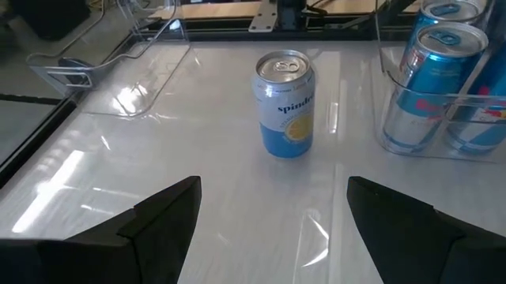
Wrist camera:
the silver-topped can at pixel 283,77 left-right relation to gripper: Right
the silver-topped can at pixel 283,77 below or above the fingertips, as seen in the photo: Above
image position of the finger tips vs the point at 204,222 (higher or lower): Higher
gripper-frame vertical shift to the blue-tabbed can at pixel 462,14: Up by 3.5 inches
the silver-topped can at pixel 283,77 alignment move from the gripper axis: Right by 0.7 inches; up by 1.2 inches
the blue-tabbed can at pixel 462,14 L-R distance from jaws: Right by 7.5 inches
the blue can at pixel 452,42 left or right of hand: Right
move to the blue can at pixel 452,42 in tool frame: Right by 6.2 inches; up by 2.5 inches; forward by 5.4 inches
